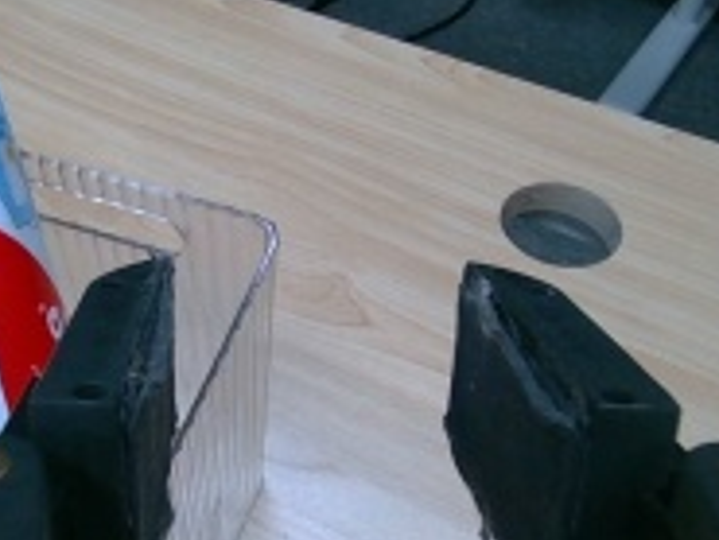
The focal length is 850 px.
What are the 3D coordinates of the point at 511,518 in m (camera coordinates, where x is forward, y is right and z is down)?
(0.089, 0.015, 0.026)

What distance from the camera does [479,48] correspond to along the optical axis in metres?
1.56

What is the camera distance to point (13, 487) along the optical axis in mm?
64

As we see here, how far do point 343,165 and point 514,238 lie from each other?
8.3 centimetres

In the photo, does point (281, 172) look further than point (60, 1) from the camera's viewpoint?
No

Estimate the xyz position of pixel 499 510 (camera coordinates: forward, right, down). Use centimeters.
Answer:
(9.2, 1.5, 2.6)

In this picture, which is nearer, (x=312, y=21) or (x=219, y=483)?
(x=219, y=483)

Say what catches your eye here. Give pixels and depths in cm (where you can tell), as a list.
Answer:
- round grey grommet (557,223): 38.2 cm
- clear plastic container (211,402)

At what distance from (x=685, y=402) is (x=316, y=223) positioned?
0.16 m

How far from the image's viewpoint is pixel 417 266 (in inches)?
13.84

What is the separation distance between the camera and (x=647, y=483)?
0.252 ft

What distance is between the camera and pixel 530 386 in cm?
8.5

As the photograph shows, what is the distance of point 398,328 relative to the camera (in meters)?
0.33

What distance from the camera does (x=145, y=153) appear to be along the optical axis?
38.9cm

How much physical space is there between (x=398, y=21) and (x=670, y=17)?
0.47 m

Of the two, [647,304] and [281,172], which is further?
[281,172]

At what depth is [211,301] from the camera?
0.22 m

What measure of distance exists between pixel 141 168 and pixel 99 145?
2.7cm
